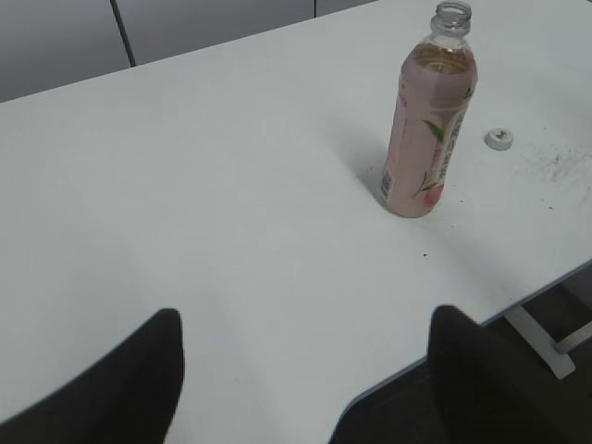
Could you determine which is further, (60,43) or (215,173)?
(60,43)

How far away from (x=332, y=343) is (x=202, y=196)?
20.8 cm

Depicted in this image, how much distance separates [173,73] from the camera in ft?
2.088

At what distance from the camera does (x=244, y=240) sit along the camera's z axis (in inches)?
17.33

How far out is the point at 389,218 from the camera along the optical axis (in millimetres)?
454

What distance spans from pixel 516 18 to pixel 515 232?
44.2cm

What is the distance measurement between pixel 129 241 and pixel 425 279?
0.919ft

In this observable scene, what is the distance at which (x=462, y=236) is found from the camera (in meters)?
0.437

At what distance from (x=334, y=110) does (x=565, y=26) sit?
1.358 ft

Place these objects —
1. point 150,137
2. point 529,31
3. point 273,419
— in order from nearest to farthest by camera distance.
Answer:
1. point 273,419
2. point 150,137
3. point 529,31

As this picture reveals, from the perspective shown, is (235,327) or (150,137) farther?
(150,137)

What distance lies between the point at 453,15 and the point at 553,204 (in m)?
0.239

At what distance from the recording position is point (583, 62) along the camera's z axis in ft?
2.073

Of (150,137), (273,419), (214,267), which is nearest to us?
(273,419)

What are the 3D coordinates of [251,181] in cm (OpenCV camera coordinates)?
(-4.9, -2.7, 49.3)

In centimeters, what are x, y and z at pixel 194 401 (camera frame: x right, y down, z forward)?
(-7.5, 14.5, 34.0)

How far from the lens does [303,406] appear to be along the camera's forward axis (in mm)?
337

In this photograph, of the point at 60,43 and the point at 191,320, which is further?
the point at 60,43

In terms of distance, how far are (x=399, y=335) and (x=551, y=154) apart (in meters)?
0.293

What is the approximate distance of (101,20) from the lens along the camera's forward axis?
2.340ft

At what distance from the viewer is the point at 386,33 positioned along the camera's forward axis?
0.696 metres

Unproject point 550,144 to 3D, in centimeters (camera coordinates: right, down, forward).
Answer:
(29.0, -7.1, 52.2)

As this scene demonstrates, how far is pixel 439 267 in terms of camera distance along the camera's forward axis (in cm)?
41.4
